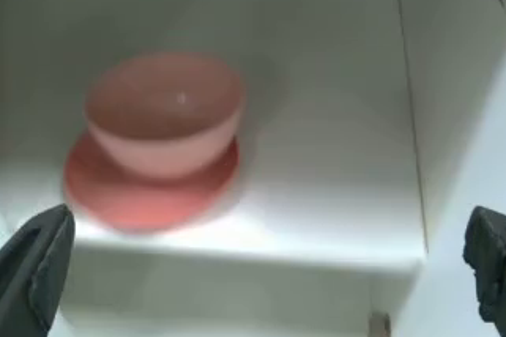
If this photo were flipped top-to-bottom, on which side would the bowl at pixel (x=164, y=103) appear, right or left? left
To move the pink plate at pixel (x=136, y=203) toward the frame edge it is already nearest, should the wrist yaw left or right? right
